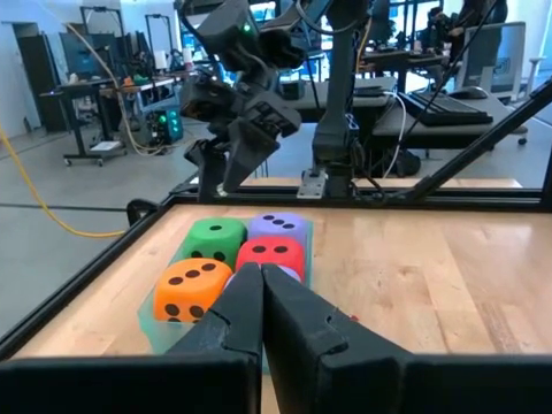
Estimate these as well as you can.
Question: In this photo, which edge of the purple die at pixel (286, 224) faces toward the dice at pixel (190, 286): right or left?
A) right B) left
Answer: B

Question: Switching this landscape shot to portrait by rotating it 90 degrees to the left, is the purple die at pixel (286, 224) above or below the dice at pixel (190, 286)?
A) above B) below
Answer: A

